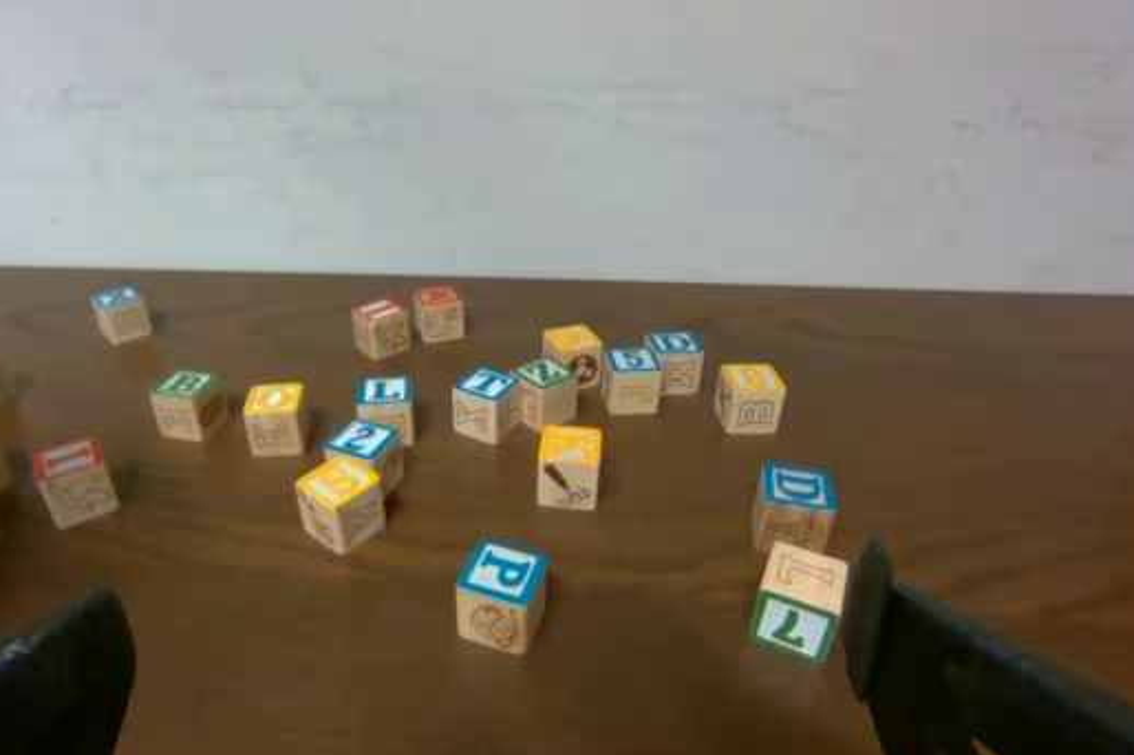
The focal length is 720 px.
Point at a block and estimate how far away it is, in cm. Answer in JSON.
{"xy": [499, 594], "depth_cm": 27.6}
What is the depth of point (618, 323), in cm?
54.5
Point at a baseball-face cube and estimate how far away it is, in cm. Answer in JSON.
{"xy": [338, 488], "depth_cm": 33.2}
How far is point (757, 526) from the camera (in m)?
0.340
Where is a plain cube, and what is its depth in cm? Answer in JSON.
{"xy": [793, 506], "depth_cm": 31.9}
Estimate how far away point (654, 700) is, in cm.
27.1
